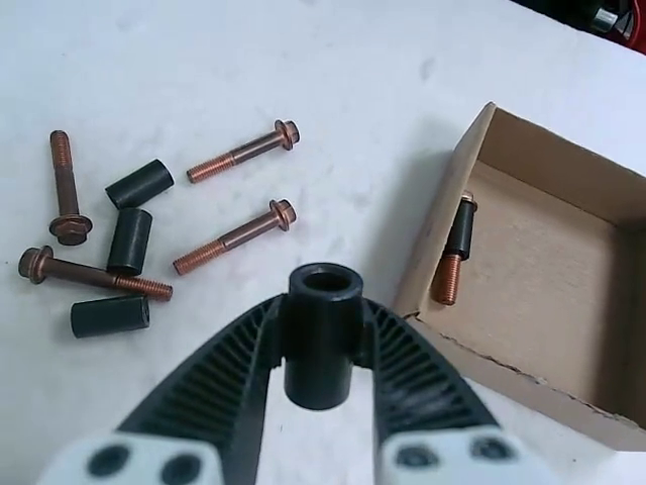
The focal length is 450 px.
Question: Estimate the distance that separates the point at (306, 215) and the point at (55, 61).
Options: 60.6 centimetres | 35.4 centimetres | 20.7 centimetres
Answer: 20.7 centimetres

Question: Let me check the distance from the point at (628, 326) to the black sleeve near (323, 354).
Options: 49.8 centimetres | 27.0 centimetres | 91.6 centimetres
Answer: 27.0 centimetres

Question: How far from the camera would you say the black sleeve near (323, 354) is?
Options: 65.7 centimetres | 37.9 centimetres | 21.8 centimetres | 12.6 centimetres
Answer: 12.6 centimetres

Question: Depth reading at the point at (628, 326)?
Options: 56.3 centimetres | 16.6 centimetres | 30.6 centimetres
Answer: 30.6 centimetres

Question: the depth at the point at (517, 320)?
Options: 20.7 centimetres | 14.7 centimetres | 29.1 centimetres | 41.0 centimetres
Answer: 29.1 centimetres

Question: If you stretched a string from the point at (517, 320) straight to the point at (279, 313), how long would it be?
Options: 21.3 centimetres | 43.8 centimetres
Answer: 21.3 centimetres

